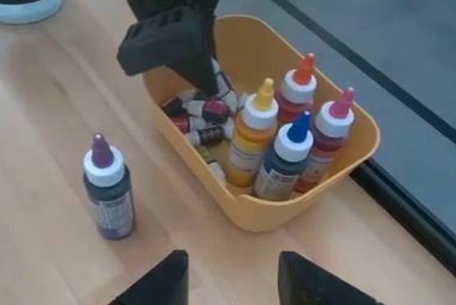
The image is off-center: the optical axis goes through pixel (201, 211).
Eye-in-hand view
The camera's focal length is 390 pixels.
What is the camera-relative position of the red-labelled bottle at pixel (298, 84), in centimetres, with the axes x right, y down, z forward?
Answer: [8.3, -10.3, 32.7]
